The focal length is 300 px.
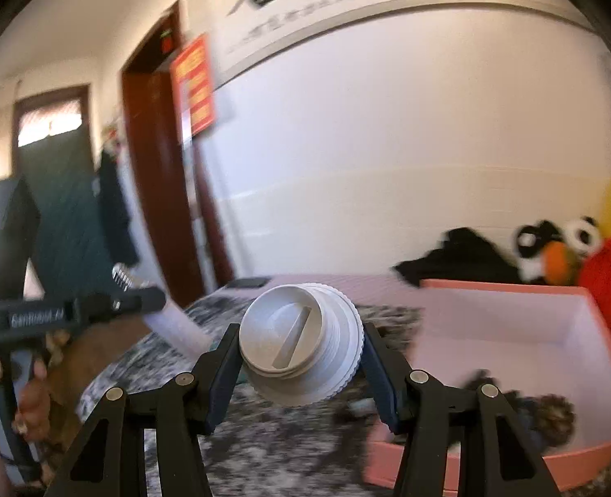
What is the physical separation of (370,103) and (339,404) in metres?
0.753

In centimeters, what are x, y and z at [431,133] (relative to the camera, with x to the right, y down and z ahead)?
(35.0, -32.6, 59.6)

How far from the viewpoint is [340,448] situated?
0.258m

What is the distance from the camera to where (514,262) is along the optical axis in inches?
21.33

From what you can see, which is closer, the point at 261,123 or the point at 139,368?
the point at 139,368

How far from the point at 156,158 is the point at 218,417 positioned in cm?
200.2

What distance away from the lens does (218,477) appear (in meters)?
0.222

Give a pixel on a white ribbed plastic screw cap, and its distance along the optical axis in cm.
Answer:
(300, 344), 8.2 cm

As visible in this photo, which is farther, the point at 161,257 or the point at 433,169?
the point at 161,257

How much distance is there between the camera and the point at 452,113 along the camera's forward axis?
542 mm

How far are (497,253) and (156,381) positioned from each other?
3.049 ft

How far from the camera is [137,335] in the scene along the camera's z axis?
1.580 meters

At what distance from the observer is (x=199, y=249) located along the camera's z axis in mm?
1080

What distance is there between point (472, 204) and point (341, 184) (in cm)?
41.0

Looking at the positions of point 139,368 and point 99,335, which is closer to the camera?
point 139,368

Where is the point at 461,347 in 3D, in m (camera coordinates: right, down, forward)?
(0.287, 0.175, 0.376)

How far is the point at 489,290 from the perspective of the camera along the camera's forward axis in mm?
341

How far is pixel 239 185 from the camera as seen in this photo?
1004 mm
